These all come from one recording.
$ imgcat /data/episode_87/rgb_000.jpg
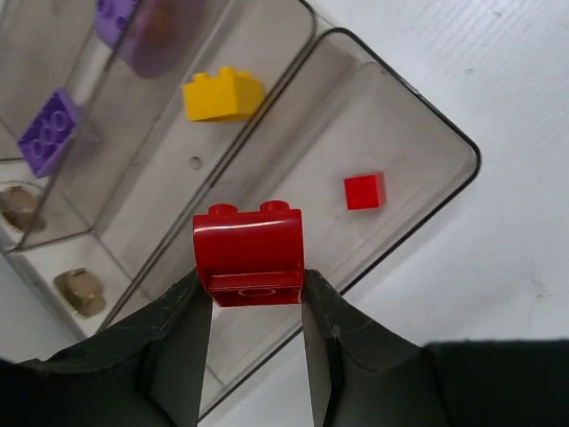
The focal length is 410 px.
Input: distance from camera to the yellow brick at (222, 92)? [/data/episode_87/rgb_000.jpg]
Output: 0.20 m
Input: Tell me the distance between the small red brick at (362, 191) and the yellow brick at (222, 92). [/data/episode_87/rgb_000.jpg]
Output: 0.09 m
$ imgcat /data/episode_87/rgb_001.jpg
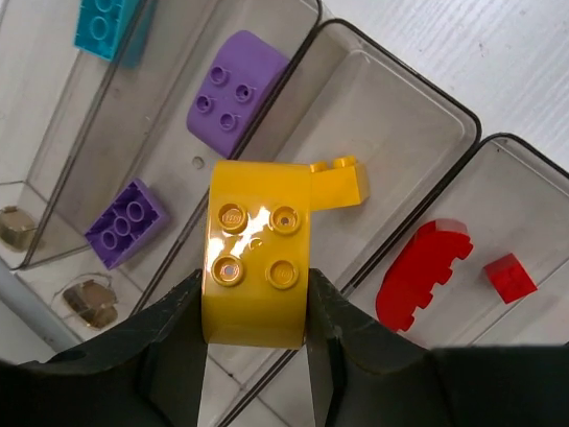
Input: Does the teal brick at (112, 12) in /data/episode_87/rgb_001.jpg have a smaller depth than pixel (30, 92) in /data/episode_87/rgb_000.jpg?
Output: Yes
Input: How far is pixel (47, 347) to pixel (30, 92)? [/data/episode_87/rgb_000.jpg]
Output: 0.25 m
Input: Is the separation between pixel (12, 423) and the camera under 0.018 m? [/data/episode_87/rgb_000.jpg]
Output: No
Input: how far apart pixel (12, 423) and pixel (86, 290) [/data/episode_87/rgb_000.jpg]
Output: 0.26 m
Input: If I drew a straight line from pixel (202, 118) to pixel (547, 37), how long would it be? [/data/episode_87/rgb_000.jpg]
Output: 0.16 m
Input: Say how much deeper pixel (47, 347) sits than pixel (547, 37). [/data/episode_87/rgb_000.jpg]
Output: 0.22 m
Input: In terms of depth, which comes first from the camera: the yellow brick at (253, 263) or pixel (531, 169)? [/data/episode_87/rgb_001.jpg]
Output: The yellow brick at (253, 263)
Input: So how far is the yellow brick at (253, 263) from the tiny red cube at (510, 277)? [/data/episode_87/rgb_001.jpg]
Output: 0.14 m
